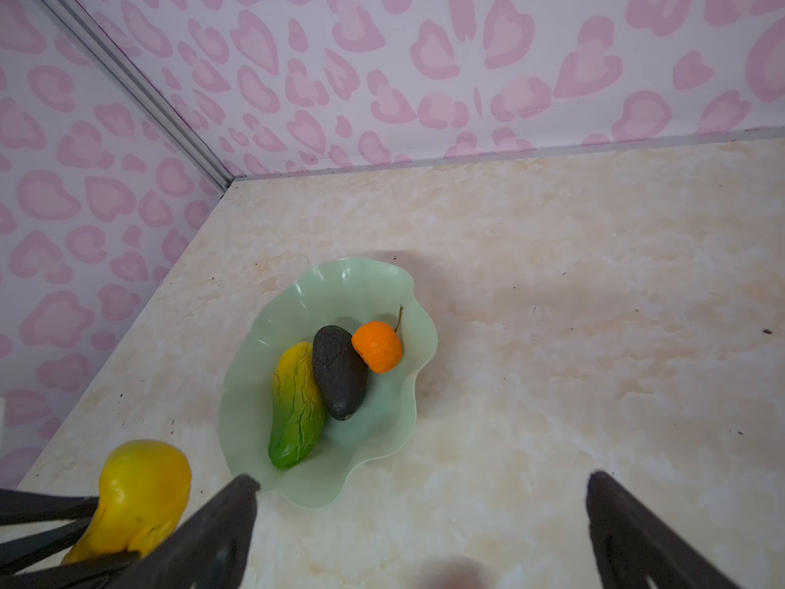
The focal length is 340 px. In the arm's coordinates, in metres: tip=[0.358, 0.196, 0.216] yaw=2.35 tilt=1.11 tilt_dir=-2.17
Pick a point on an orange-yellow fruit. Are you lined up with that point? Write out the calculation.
Orange-yellow fruit: at (376, 340)
Going straight down, the gripper lands at: (511, 526)
Gap right in the image ≈ -0.096 m
Gap up in the image ≈ 0.140 m
Image right, in the arm's axes = (cos(yaw), sin(yaw)) = (cos(2.35), sin(2.35)) = (-0.703, 0.711)
Image up, in the arm's axes = (-sin(yaw), cos(yaw)) = (-0.711, -0.703)
Move = gap right * image right + gap up * image up = -0.096 * (-0.703, 0.711) + 0.140 * (-0.711, -0.703) = (-0.032, -0.167) m
Target = tip + move = (0.358, 0.196) + (-0.032, -0.167) = (0.326, 0.029) m
Distance to move = sqrt((-0.032)^2 + (-0.167)^2) = 0.170 m
Lined up (within 0.02 m)? 0.170 >= 0.02, so no
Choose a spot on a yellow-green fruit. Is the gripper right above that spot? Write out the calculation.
Yellow-green fruit: at (299, 407)
Going straight down, the gripper lands at: (511, 526)
Gap right in the image ≈ -0.170 m
Gap up in the image ≈ 0.089 m
Image right, in the arm's axes = (cos(yaw), sin(yaw)) = (cos(2.35), sin(2.35)) = (-0.703, 0.711)
Image up, in the arm's axes = (-sin(yaw), cos(yaw)) = (-0.711, -0.703)
Move = gap right * image right + gap up * image up = -0.170 * (-0.703, 0.711) + 0.089 * (-0.711, -0.703) = (0.056, -0.183) m
Target = tip + move = (0.358, 0.196) + (0.056, -0.183) = (0.414, 0.013) m
Distance to move = sqrt(0.056^2 + (-0.183)^2) = 0.191 m
Lined up (within 0.02 m)? 0.191 >= 0.02, so no
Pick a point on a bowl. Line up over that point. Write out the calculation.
Bowl: at (349, 292)
Going straight down, the gripper lands at: (511, 526)
Gap right in the image ≈ -0.139 m
Gap up in the image ≈ 0.211 m
Image right, in the arm's axes = (cos(yaw), sin(yaw)) = (cos(2.35), sin(2.35)) = (-0.703, 0.711)
Image up, in the arm's axes = (-sin(yaw), cos(yaw)) = (-0.711, -0.703)
Move = gap right * image right + gap up * image up = -0.139 * (-0.703, 0.711) + 0.211 * (-0.711, -0.703) = (-0.052, -0.247) m
Target = tip + move = (0.358, 0.196) + (-0.052, -0.247) = (0.306, -0.051) m
Distance to move = sqrt((-0.052)^2 + (-0.247)^2) = 0.252 m
Lined up already (within 0.02 m)? 0.252 >= 0.02, so no
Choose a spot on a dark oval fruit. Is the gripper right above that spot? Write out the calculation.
Dark oval fruit: at (339, 365)
Going straight down, the gripper lands at: (511, 526)
Gap right in the image ≈ -0.135 m
Gap up in the image ≈ 0.124 m
Image right, in the arm's axes = (cos(yaw), sin(yaw)) = (cos(2.35), sin(2.35)) = (-0.703, 0.711)
Image up, in the arm's axes = (-sin(yaw), cos(yaw)) = (-0.711, -0.703)
Move = gap right * image right + gap up * image up = -0.135 * (-0.703, 0.711) + 0.124 * (-0.711, -0.703) = (0.007, -0.183) m
Target = tip + move = (0.358, 0.196) + (0.007, -0.183) = (0.365, 0.013) m
Distance to move = sqrt(0.007^2 + (-0.183)^2) = 0.183 m
Lined up (within 0.02 m)? 0.183 >= 0.02, so no
